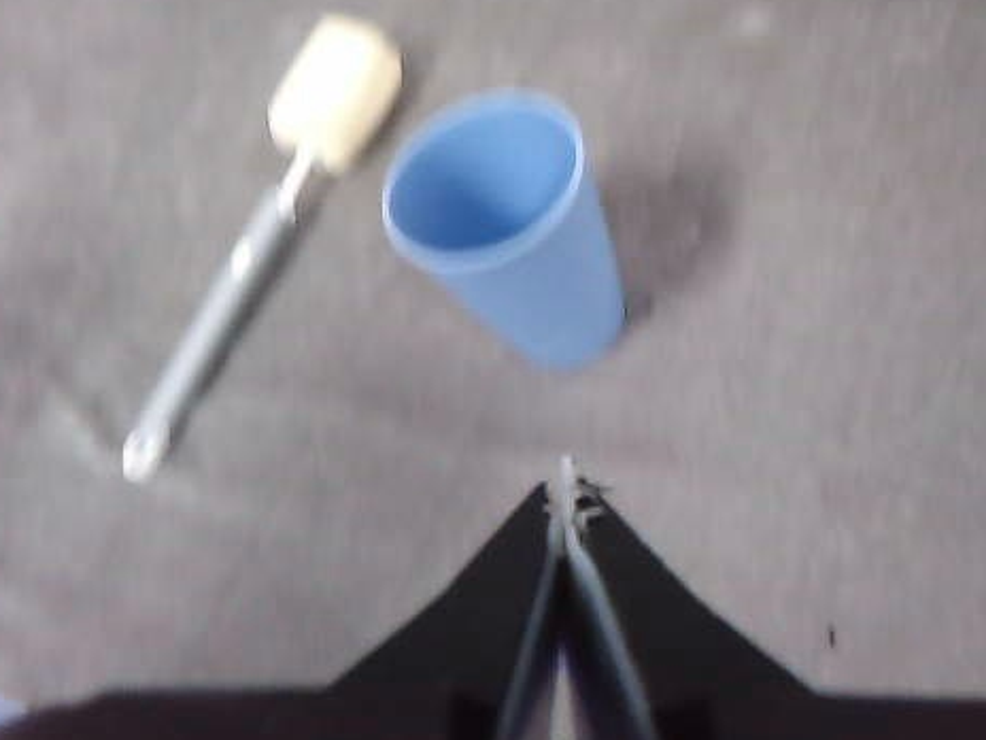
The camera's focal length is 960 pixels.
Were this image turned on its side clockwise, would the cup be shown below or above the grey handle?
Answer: below
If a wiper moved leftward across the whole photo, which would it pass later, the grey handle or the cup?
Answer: the grey handle
